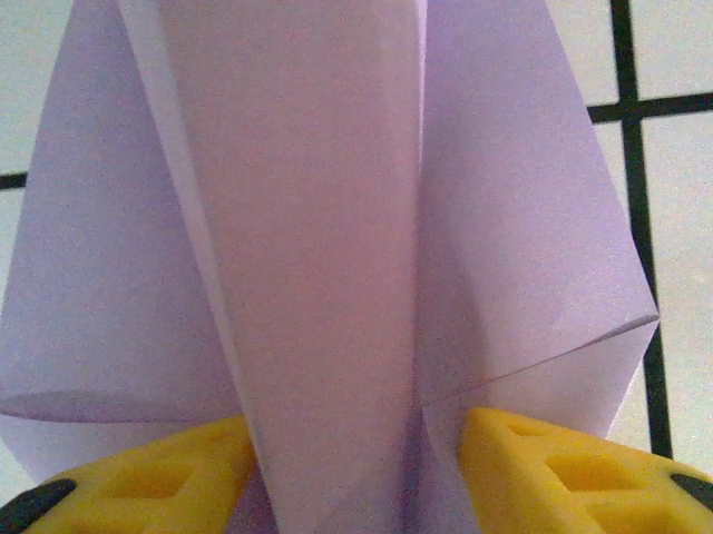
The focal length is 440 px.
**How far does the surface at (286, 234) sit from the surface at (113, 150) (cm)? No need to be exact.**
Roughly 6 centimetres in a straight line.

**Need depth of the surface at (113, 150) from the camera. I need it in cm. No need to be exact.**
Estimated at 10 centimetres.

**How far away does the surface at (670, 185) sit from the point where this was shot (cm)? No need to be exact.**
Close to 9 centimetres.

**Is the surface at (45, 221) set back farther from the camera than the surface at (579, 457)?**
Yes.

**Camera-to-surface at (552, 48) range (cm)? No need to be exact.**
9 centimetres.

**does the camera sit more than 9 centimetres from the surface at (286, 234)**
No.

